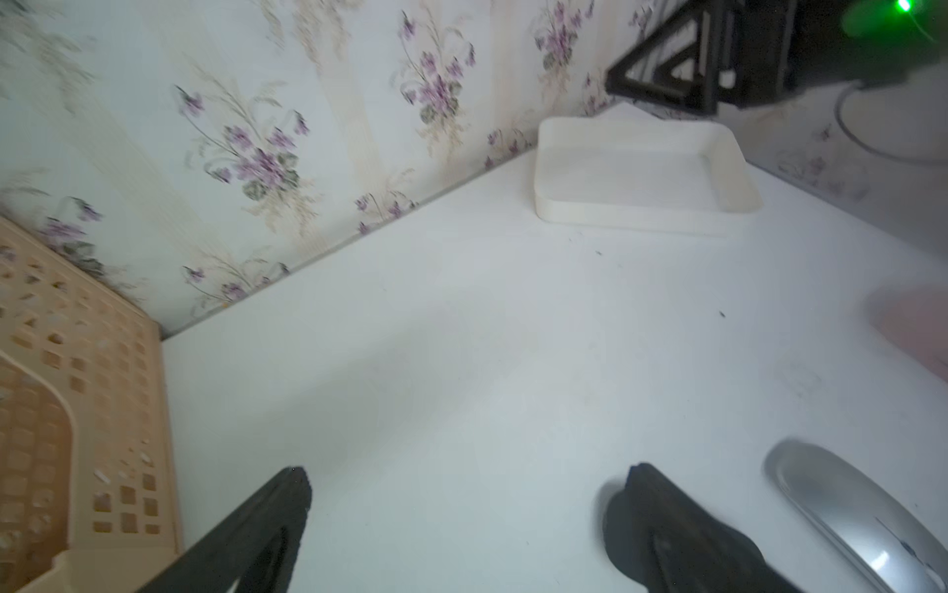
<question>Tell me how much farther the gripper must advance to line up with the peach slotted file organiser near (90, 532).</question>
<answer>roughly 6.5 centimetres</answer>
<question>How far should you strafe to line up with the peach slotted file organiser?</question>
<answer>24.7 centimetres left</answer>
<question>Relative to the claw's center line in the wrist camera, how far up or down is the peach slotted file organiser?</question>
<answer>14.0 centimetres down</answer>
